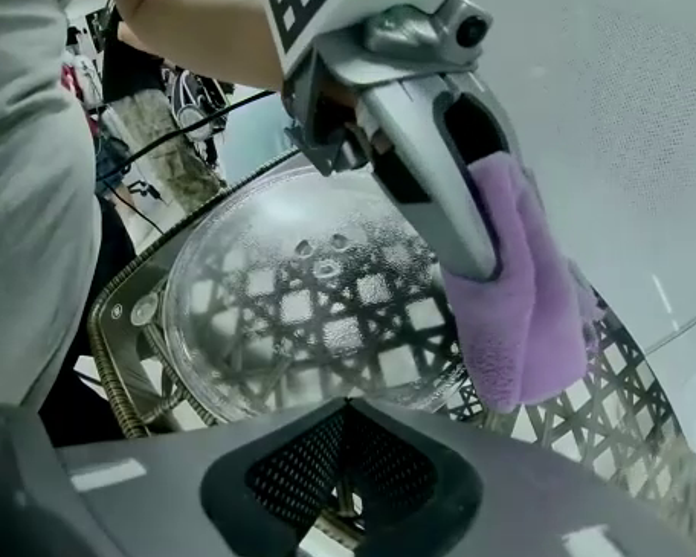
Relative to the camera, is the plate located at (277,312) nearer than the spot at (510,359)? No
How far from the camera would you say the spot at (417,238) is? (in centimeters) ~20.1 cm
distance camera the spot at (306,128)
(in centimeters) ~11.6 cm
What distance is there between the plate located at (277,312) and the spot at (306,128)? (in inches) ~4.9 in
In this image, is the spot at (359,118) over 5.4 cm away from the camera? Yes
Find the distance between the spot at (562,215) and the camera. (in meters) ~0.140 m
